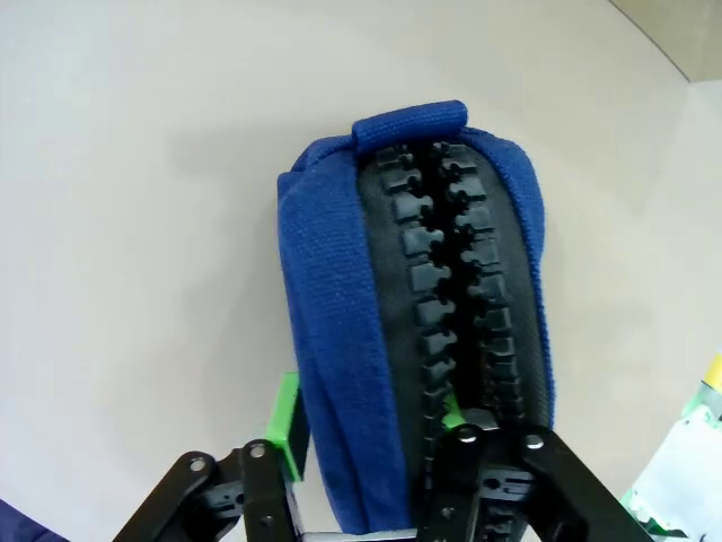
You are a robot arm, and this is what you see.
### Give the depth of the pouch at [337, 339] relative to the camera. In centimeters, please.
Estimated at 9.6 cm.

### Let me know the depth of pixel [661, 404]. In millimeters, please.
I'd estimate 234 mm.

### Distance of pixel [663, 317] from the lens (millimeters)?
Depth: 213 mm.

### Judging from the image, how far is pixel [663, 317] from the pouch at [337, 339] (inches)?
About 9.1 in.

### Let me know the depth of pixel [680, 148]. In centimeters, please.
Looks like 18.5 cm.

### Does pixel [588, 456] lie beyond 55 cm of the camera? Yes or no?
No

